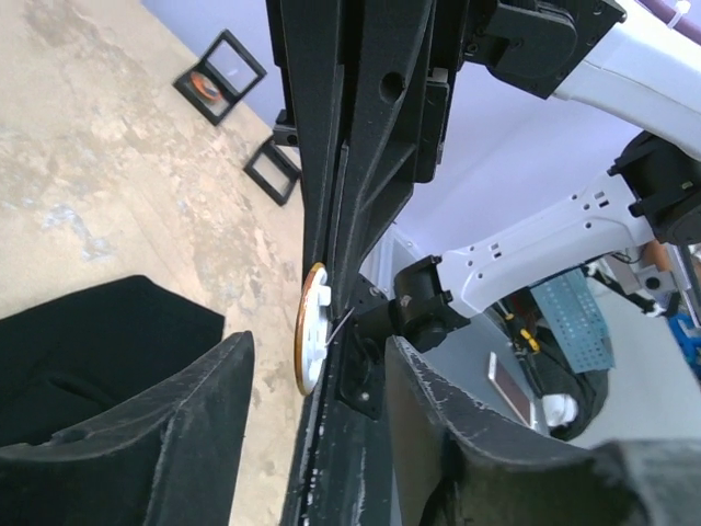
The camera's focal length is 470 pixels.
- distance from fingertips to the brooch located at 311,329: 0.2 in
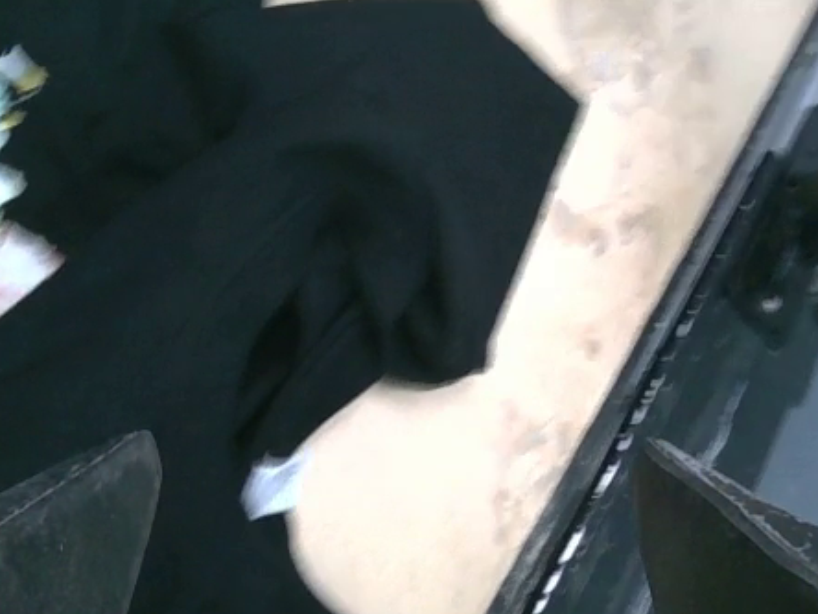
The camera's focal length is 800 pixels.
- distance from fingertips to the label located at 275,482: 7.2 in
